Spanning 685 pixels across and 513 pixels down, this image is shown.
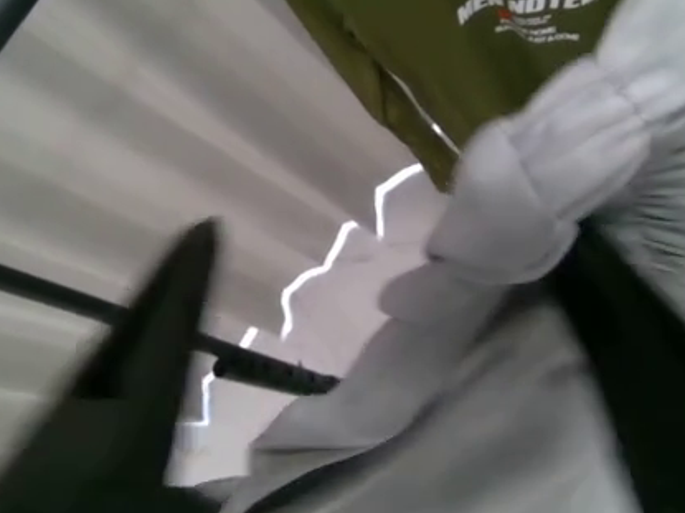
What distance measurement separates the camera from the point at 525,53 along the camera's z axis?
0.576 meters

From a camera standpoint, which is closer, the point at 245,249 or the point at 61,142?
the point at 61,142

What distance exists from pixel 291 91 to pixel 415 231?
517 millimetres

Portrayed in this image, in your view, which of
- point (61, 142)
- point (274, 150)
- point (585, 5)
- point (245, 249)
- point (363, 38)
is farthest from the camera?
point (245, 249)

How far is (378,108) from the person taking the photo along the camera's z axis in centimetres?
68.4

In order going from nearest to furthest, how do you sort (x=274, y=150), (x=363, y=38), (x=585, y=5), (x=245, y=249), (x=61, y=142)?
(x=585, y=5)
(x=363, y=38)
(x=61, y=142)
(x=274, y=150)
(x=245, y=249)

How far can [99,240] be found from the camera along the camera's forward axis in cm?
117.6

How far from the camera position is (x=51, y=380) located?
1327 millimetres

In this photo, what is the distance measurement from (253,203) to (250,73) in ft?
1.126

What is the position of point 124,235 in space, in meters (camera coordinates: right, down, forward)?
(-0.496, -0.049, 1.215)

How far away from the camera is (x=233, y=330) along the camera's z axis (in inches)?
61.25

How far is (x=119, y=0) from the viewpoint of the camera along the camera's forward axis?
0.906 metres

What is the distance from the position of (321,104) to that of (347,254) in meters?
0.487

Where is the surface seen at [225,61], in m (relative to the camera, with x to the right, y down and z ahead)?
(-0.236, -0.394, 1.070)

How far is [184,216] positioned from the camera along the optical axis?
1.256 meters

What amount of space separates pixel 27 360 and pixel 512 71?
1.265 metres

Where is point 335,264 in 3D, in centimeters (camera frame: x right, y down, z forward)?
(-1.8, 2.4, 160.3)

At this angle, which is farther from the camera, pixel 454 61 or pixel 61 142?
pixel 61 142

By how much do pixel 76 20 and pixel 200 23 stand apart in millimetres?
216

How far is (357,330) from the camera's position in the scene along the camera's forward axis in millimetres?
1468

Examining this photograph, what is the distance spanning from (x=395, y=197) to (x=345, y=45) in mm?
950

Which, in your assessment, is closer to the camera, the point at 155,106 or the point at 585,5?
the point at 585,5

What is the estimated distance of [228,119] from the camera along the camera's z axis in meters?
1.137
